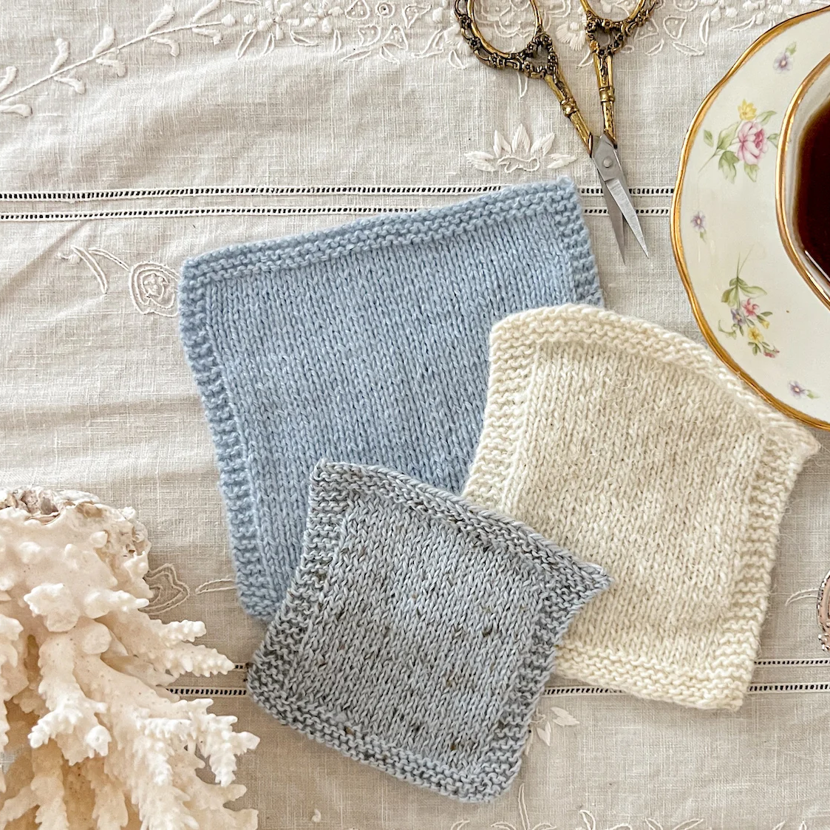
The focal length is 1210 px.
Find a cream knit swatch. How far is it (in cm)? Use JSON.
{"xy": [642, 493], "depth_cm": 39.0}
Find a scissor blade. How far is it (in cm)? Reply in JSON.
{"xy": [616, 191], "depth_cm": 39.0}
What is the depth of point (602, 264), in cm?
39.8
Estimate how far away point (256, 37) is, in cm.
39.5
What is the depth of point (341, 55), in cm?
39.4
